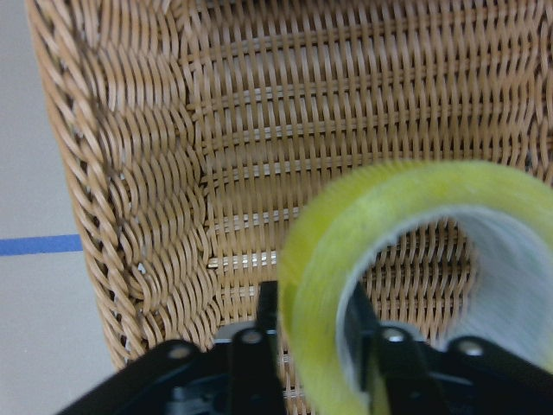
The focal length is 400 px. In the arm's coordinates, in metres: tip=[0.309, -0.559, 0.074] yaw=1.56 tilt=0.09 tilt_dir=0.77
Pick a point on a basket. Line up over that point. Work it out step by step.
Basket: at (130, 173)
Spot straight below the gripper: (312, 304)
Error right in the image ≈ -0.075 m
Error up in the image ≈ 0.048 m
Image right, in the arm's axes = (cos(yaw), sin(yaw)) = (cos(1.56), sin(1.56)) = (0.011, 1.000)
Image up, in the arm's axes = (-sin(yaw), cos(yaw)) = (-1.000, 0.011)
Move = error right × image right + error up × image up = -0.075 × (0.011, 1.000) + 0.048 × (-1.000, 0.011) = (-0.049, -0.074) m
Goal = tip + move = (0.309, -0.559) + (-0.049, -0.074) = (0.260, -0.633) m
Distance to move = √((-0.049)² + (-0.074)²) = 0.089 m
Lined up before moving (within 0.02 m)? 0.089 ≥ 0.02, so no
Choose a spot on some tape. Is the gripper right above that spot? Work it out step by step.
Tape: at (390, 207)
Spot straight below the gripper: (312, 304)
Error right in the image ≈ 0.024 m
Error up in the image ≈ 0.044 m
Image right, in the arm's axes = (cos(yaw), sin(yaw)) = (cos(1.56), sin(1.56)) = (0.011, 1.000)
Image up, in the arm's axes = (-sin(yaw), cos(yaw)) = (-1.000, 0.011)
Move = error right × image right + error up × image up = 0.024 × (0.011, 1.000) + 0.044 × (-1.000, 0.011) = (-0.044, 0.024) m
Goal = tip + move = (0.309, -0.559) + (-0.044, 0.024) = (0.265, -0.535) m
Distance to move = √((-0.044)² + 0.024²) = 0.050 m
Lined up (within 0.02 m)? 0.050 ≥ 0.02, so no
